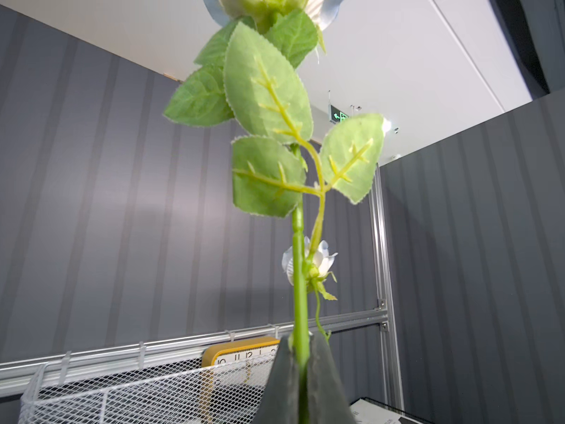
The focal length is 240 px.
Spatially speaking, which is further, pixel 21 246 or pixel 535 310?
pixel 535 310

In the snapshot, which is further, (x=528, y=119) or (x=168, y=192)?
(x=528, y=119)

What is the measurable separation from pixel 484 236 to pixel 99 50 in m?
0.870

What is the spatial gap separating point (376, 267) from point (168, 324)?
1.920ft

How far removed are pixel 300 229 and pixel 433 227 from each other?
2.265 feet

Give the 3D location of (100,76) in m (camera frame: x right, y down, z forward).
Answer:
(-0.309, -0.218, 0.430)

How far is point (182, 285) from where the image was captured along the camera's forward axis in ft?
1.427

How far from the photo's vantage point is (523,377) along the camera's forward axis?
0.452 m

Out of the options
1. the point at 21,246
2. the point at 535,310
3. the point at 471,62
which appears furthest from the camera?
the point at 471,62

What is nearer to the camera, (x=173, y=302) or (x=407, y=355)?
(x=173, y=302)

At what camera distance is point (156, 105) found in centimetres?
47.2

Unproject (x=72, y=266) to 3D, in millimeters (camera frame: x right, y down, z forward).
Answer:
(-300, 73, 364)

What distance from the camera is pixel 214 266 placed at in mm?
471

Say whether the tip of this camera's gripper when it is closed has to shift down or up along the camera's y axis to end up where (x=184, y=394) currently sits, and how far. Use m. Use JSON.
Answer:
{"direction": "down", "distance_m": 0.196}

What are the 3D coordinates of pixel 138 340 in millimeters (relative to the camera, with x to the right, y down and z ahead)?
(-222, 188, 387)

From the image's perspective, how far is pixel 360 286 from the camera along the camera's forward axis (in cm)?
68.3

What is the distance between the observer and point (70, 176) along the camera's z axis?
0.382 m

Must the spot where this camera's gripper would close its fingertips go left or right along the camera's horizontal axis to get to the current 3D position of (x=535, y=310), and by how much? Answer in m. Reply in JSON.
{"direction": "right", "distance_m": 0.512}

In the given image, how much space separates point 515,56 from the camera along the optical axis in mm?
1508

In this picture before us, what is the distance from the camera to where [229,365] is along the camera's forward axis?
394 millimetres

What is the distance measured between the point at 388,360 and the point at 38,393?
73.4 cm

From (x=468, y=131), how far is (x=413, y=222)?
0.265 meters

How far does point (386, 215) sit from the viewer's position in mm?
763

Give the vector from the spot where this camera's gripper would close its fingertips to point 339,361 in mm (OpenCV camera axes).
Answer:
(139, 305, 499)

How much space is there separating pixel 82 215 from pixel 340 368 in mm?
616

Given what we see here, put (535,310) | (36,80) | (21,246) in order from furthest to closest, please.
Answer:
(535,310) > (36,80) > (21,246)

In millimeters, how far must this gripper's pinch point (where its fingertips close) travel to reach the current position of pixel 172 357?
381
